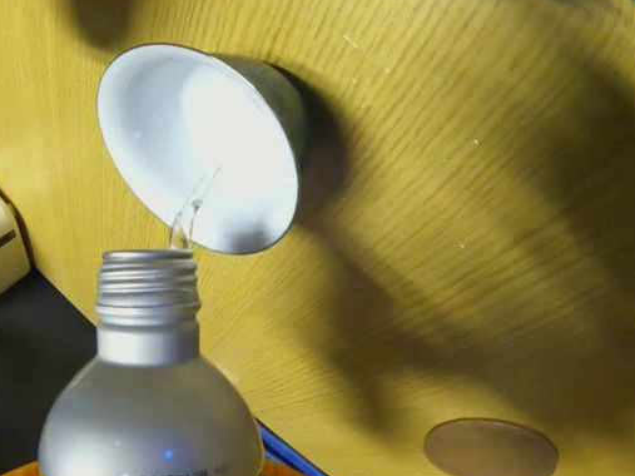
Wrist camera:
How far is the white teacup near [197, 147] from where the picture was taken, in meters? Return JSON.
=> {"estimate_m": 0.125}
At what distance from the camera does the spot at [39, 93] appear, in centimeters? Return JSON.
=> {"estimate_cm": 20.4}
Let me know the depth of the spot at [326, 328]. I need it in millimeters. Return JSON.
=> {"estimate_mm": 213}
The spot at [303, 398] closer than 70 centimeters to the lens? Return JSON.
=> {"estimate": true}
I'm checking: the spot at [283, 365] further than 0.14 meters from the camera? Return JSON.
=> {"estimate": true}
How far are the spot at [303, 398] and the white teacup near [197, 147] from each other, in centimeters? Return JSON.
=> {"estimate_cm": 23.1}
